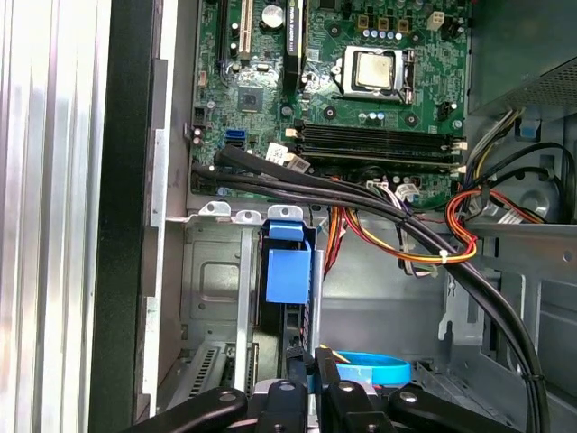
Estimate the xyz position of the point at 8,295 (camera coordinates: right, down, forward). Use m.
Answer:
(-0.254, 0.067, 0.319)

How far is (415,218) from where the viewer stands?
0.261m

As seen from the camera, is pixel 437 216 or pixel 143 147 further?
pixel 437 216

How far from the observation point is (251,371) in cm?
17.8

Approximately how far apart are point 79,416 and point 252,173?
0.280m

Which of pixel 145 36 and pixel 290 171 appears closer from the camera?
pixel 145 36

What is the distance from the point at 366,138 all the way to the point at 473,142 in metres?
0.110

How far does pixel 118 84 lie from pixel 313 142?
7.23 inches

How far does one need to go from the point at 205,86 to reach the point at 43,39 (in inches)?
6.24

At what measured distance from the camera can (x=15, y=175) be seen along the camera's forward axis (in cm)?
31.9

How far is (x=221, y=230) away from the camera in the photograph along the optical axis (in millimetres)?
322

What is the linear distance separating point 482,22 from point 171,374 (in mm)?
402

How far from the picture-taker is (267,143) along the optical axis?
1.026 feet

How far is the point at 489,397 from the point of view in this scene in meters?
0.270

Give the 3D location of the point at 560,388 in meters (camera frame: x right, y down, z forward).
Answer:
(0.161, 0.100, 0.210)

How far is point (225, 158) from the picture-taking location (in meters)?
0.254

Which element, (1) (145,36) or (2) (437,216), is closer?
(1) (145,36)

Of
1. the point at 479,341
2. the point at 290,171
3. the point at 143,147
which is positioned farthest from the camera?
the point at 479,341

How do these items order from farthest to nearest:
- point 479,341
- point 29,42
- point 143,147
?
point 29,42, point 479,341, point 143,147

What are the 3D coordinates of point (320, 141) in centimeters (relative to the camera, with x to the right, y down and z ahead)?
(2.7, -6.9, 31.0)

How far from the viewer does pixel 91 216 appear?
1.062 ft

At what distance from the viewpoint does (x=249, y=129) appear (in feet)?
1.022

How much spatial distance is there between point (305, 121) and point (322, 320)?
0.182 metres
